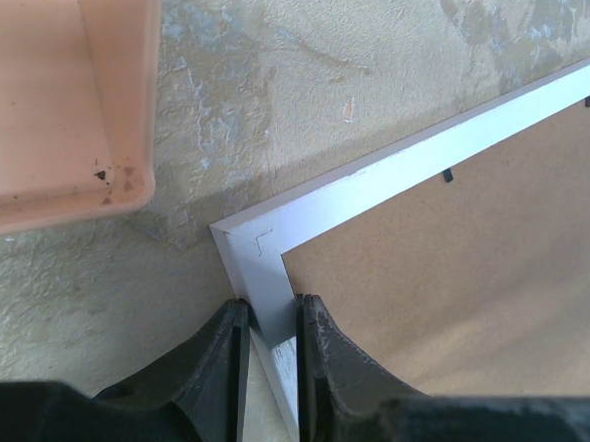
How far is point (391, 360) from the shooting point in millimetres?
180

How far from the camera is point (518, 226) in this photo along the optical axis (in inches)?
8.31

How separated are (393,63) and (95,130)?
0.114 meters

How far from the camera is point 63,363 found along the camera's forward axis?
0.411 feet

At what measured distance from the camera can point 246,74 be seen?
0.143 meters

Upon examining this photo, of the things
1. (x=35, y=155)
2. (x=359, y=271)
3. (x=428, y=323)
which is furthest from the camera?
(x=428, y=323)

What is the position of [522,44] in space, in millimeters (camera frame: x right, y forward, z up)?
(111, 210, 86)

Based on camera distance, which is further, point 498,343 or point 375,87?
point 498,343

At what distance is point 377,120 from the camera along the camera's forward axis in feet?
0.563

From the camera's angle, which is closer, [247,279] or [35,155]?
[35,155]

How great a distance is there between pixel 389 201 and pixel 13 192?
0.408 feet

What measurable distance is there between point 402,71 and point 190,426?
15.5 cm

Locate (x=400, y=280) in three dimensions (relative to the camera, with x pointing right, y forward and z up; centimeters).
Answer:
(4.4, 17.7, -2.4)

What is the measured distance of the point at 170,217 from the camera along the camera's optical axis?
13.6 cm

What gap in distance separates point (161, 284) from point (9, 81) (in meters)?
0.069

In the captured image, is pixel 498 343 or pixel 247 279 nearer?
pixel 247 279

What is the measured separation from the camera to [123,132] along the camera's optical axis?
0.412 feet

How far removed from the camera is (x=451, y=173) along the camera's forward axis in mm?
183

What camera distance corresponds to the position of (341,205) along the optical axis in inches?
6.01

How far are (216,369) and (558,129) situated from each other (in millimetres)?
213

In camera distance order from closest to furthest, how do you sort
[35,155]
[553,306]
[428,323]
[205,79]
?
[35,155] → [205,79] → [428,323] → [553,306]

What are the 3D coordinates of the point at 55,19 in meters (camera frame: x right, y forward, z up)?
(-0.062, 0.113, 0.053)

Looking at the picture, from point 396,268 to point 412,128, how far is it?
0.059m
